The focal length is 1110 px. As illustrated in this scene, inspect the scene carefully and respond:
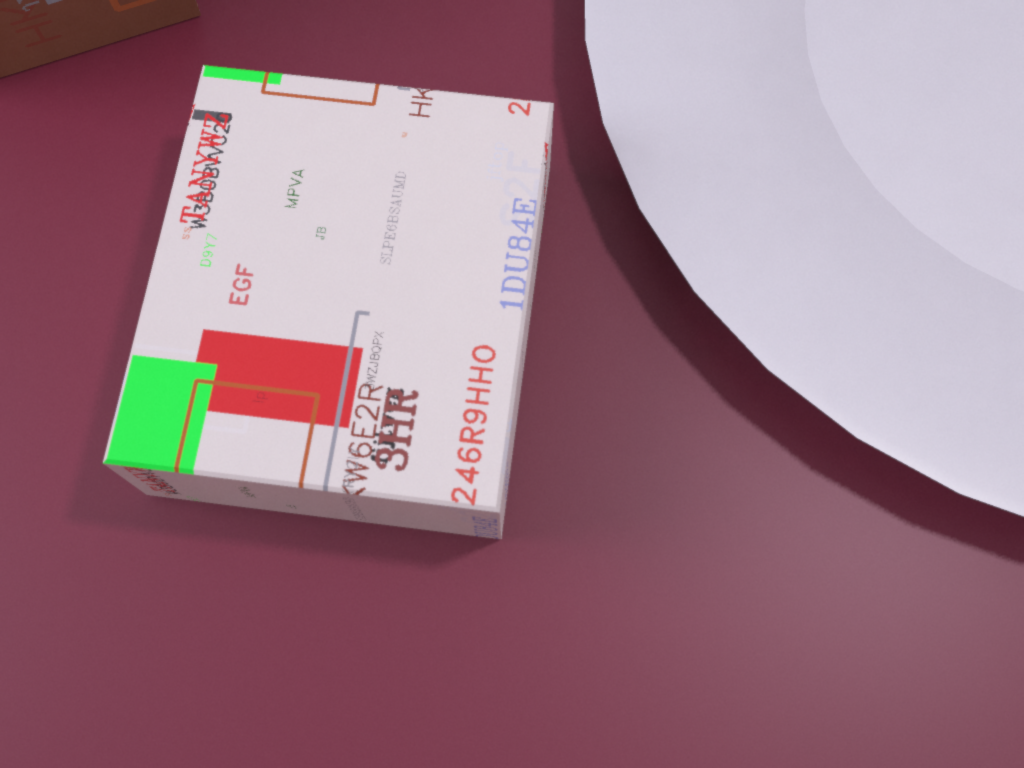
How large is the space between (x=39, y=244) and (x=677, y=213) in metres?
0.145

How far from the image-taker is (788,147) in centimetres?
25.3

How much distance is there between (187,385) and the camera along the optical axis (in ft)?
0.703

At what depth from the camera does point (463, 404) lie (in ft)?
0.698

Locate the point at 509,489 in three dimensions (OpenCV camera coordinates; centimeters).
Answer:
(-0.1, 2.2, 23.6)

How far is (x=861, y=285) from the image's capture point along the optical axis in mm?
240

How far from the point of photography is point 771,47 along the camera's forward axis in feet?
0.864

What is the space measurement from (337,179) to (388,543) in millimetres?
76

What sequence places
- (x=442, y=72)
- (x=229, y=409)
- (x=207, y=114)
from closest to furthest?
(x=229, y=409) → (x=207, y=114) → (x=442, y=72)

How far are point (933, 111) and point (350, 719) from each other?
19.0 centimetres

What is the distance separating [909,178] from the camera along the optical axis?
0.838ft

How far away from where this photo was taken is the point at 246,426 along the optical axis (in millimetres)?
212

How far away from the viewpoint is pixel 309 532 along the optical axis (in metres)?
0.233

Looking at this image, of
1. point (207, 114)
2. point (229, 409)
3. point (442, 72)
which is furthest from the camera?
point (442, 72)

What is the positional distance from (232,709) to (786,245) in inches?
5.95

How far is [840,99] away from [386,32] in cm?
11.1

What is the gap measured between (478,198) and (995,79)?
13.2 cm

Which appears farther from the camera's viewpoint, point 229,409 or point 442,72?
point 442,72

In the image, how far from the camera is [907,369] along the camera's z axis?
0.759 feet

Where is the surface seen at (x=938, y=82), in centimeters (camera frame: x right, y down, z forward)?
(10.1, -7.2, 26.4)

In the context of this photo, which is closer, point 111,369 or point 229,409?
point 229,409

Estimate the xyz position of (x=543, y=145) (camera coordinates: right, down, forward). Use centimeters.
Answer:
(0.7, -5.0, 23.1)

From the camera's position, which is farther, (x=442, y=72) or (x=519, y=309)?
(x=442, y=72)
